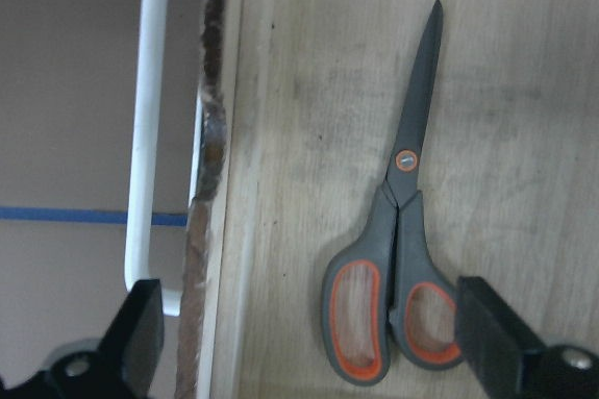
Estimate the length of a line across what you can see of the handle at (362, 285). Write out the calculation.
Real size ~ 3.1 cm
Edge pixels: (323, 284), (388, 287)
Apparent size = sqrt((388 - 323)**2 + (287 - 284)**2) = 65 px
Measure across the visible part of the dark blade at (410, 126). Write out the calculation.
Real size ~ 9.5 cm
Edge pixels: (398, 200), (431, 11)
Apparent size = sqrt((431 - 398)**2 + (200 - 11)**2) = 192 px
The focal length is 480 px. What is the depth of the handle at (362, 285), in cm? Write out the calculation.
Distance from the camera = focal length * real size / apparent size = 480 * 3.1 / 65 = 22.9 cm
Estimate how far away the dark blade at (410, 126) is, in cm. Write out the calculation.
Distance from the camera = focal length * real size / apparent size = 480 * 9.5 / 192 = 23.8 cm
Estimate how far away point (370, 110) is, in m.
0.24
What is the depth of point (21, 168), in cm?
36.4
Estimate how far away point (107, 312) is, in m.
0.37
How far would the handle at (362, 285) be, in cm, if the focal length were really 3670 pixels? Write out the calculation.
Distance from the camera = focal length * real size / apparent size = 3670 * 3.1 / 65 = 175.0 cm
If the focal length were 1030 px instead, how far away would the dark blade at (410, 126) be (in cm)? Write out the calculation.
Distance from the camera = focal length * real size / apparent size = 1030 * 9.5 / 192 = 51.0 cm
